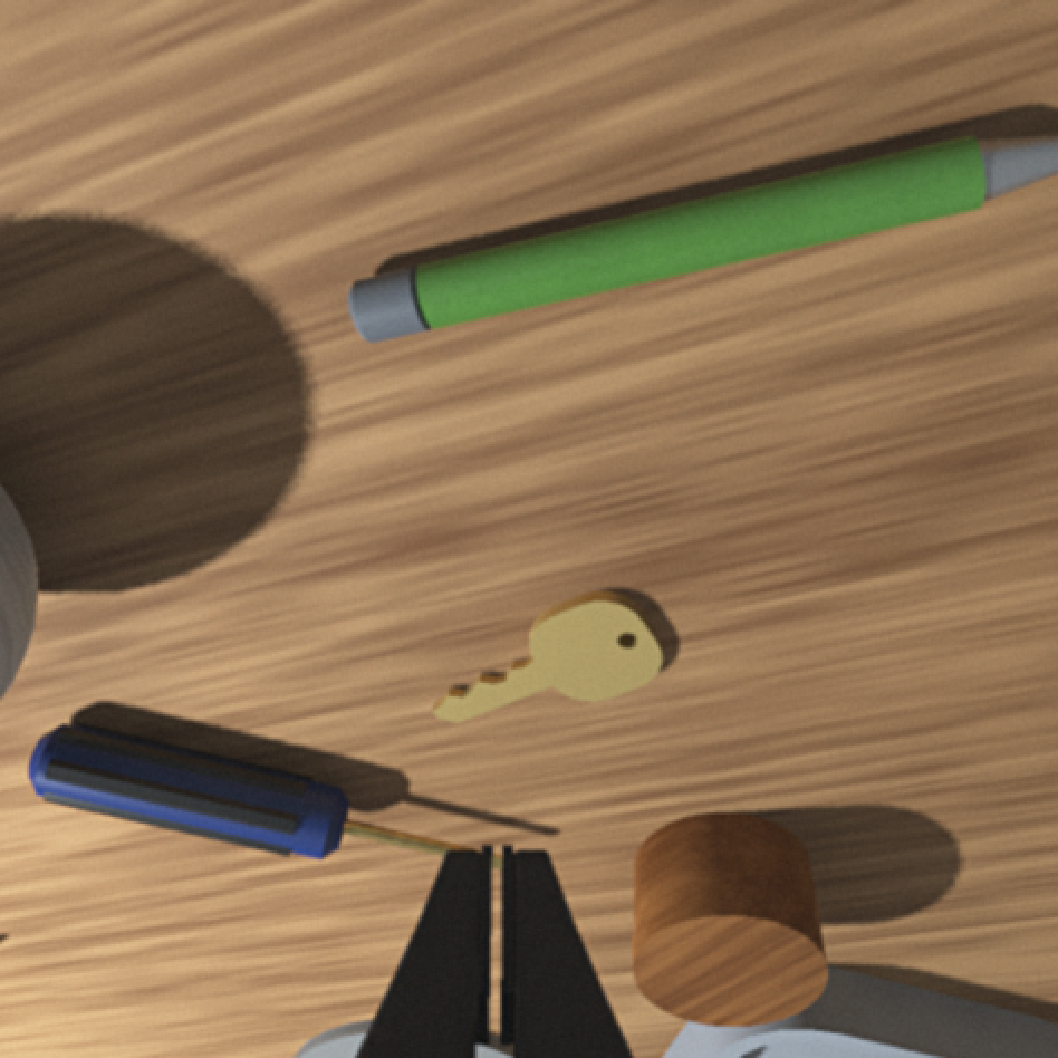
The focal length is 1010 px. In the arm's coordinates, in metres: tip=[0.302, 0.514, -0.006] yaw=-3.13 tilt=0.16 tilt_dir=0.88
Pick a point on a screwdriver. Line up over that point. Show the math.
Screwdriver: pixel (202, 795)
Where the gripper would land: (550, 482)
Error right in the picture ≈ -0.071 m
Error up in the picture ≈ -0.076 m
Picture right, in the arm's axes = (cos(yaw), sin(yaw)) = (cos(-3.13), sin(-3.13)) = (-1.000, -0.012)
Picture up, in the arm's axes = (-sin(yaw), cos(yaw)) = (0.012, -1.000)
Move = error right * picture right + error up * picture up = -0.071 * (-1.000, -0.012) + (-0.076) * (0.012, -1.000) = (0.070, 0.077) m
New position = tip + move = (0.302, 0.514) + (0.070, 0.077) = (0.372, 0.591) m
Distance to move = sqrt(0.070^2 + 0.077^2) = 0.104 m
Lined up already (within 0.02 m)? 0.104 >= 0.02, so no
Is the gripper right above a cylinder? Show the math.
Cylinder: pixel (726, 920)
Where the gripper would land: (550, 482)
Error right in the picture ≈ 0.041 m
Error up in the picture ≈ -0.086 m
Picture right, in the arm's axes = (cos(yaw), sin(yaw)) = (cos(-3.13), sin(-3.13)) = (-1.000, -0.012)
Picture up, in the arm's axes = (-sin(yaw), cos(yaw)) = (0.012, -1.000)
Move = error right * picture right + error up * picture up = 0.041 * (-1.000, -0.012) + (-0.086) * (0.012, -1.000) = (-0.042, 0.086) m
New position = tip + move = (0.302, 0.514) + (-0.042, 0.086) = (0.260, 0.600) m
Distance to move = sqrt((-0.042)^2 + 0.086^2) = 0.096 m
Lined up (within 0.02 m)? 0.096 >= 0.02, so no
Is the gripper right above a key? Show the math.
Key: pixel (570, 657)
Where the gripper would land: (550, 482)
Error right in the picture ≈ 0.006 m
Error up in the picture ≈ -0.039 m
Picture right, in the arm's axes = (cos(yaw), sin(yaw)) = (cos(-3.13), sin(-3.13)) = (-1.000, -0.012)
Picture up, in the arm's axes = (-sin(yaw), cos(yaw)) = (0.012, -1.000)
Move = error right * picture right + error up * picture up = 0.006 * (-1.000, -0.012) + (-0.039) * (0.012, -1.000) = (-0.006, 0.039) m
New position = tip + move = (0.302, 0.514) + (-0.006, 0.039) = (0.296, 0.553) m
Distance to move = sqrt((-0.006)^2 + 0.039^2) = 0.039 m
Lined up (within 0.02 m)? 0.039 >= 0.02, so no
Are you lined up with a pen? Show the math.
Pen: pixel (719, 231)
Where the gripper would land: (550, 482)
Error right in the picture ≈ 0.024 m
Error up in the picture ≈ 0.050 m
Picture right, in the arm's axes = (cos(yaw), sin(yaw)) = (cos(-3.13), sin(-3.13)) = (-1.000, -0.012)
Picture up, in the arm's axes = (-sin(yaw), cos(yaw)) = (0.012, -1.000)
Move = error right * picture right + error up * picture up = 0.024 * (-1.000, -0.012) + 0.050 * (0.012, -1.000) = (-0.023, -0.050) m
New position = tip + move = (0.302, 0.514) + (-0.023, -0.050) = (0.279, 0.464) m
Distance to move = sqrt((-0.023)^2 + (-0.050)^2) = 0.055 m
Lined up (within 0.02 m)? 0.055 >= 0.02, so no
